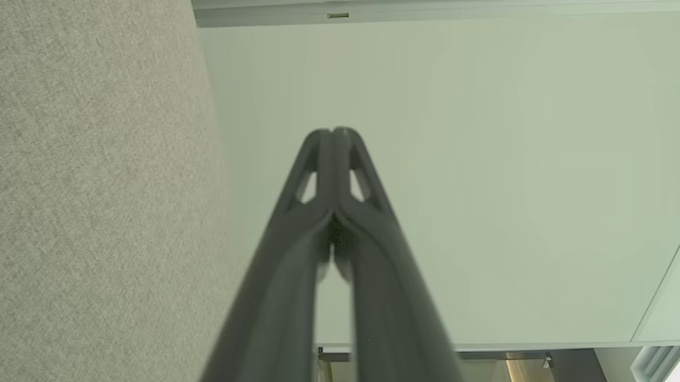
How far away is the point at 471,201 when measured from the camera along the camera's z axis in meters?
1.00

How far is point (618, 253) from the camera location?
1116mm

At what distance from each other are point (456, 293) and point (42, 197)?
1122 millimetres

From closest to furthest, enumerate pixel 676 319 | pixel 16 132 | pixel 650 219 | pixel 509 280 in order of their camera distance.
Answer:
pixel 16 132, pixel 650 219, pixel 509 280, pixel 676 319

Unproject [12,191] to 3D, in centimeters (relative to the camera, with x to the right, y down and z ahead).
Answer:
(-13.5, 0.1, 18.5)

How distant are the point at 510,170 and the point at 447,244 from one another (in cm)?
24.0

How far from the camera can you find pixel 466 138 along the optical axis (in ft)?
2.93

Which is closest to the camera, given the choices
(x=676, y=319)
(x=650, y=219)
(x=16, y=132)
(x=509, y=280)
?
(x=16, y=132)

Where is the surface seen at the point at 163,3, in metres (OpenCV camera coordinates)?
(-0.131, -0.139, 0.322)

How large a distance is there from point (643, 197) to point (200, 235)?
0.96m

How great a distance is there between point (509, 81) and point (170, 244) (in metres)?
0.67

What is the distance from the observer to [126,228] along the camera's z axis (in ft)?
0.91

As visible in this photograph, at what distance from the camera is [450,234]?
42.20 inches

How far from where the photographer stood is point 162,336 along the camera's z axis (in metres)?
0.33

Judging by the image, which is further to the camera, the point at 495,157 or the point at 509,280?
the point at 509,280

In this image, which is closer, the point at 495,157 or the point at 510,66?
the point at 510,66

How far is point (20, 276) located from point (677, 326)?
1.56 m

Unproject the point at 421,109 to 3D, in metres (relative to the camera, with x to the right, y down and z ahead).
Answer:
(0.152, -0.151, 0.848)

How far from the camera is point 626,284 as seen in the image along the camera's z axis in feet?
3.91

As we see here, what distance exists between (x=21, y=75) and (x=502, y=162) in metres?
0.88

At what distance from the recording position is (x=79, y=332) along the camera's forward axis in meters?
0.24

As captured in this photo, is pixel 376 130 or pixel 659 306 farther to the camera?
pixel 659 306

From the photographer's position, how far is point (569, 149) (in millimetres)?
909
